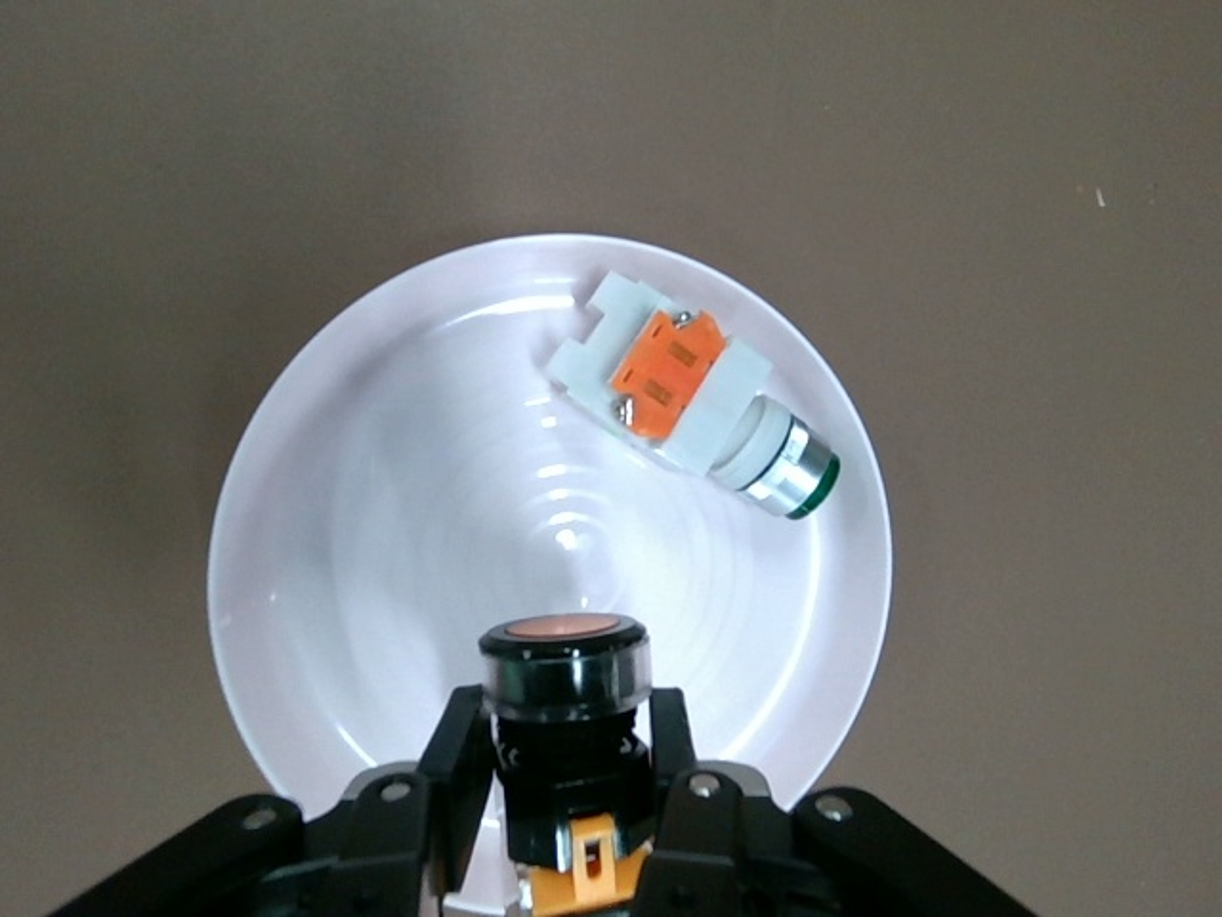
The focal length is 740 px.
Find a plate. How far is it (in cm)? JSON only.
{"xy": [422, 497], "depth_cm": 20.2}
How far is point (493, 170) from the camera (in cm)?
20.5
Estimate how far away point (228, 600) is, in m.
0.184
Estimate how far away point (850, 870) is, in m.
0.096
